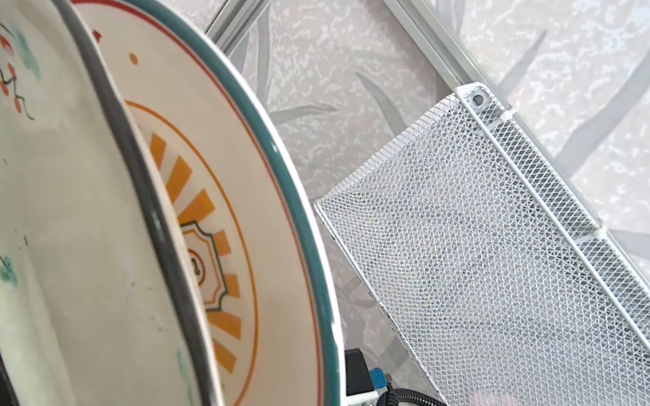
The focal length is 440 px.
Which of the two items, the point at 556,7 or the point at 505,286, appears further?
the point at 505,286

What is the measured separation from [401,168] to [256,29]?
0.27 meters

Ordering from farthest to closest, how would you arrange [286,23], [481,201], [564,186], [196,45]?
[286,23], [481,201], [564,186], [196,45]

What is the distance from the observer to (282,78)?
60.8cm

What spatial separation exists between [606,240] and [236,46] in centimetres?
47.4

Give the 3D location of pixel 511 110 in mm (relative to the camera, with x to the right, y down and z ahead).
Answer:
(169, -82, 474)

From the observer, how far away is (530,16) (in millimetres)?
483

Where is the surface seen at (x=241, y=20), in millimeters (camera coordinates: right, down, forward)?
(-117, -231, 590)

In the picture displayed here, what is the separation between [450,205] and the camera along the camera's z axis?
1.760 feet

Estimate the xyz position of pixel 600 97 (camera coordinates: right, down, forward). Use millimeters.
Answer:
(243, -90, 475)

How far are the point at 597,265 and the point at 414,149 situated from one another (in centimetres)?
19.2

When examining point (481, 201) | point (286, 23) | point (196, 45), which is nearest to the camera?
point (196, 45)

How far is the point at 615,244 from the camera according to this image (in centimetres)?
48.5

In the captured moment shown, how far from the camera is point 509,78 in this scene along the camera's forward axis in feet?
1.65

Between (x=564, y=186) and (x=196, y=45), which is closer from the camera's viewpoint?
(x=196, y=45)

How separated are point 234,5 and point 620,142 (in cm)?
44.4

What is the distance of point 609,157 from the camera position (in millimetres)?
484

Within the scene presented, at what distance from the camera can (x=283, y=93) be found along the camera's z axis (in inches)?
24.07

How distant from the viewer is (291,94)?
0.61 meters

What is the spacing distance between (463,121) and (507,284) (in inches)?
6.94

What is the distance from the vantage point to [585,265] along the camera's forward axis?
480 millimetres

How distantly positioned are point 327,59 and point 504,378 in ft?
1.33

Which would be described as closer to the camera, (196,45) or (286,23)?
(196,45)
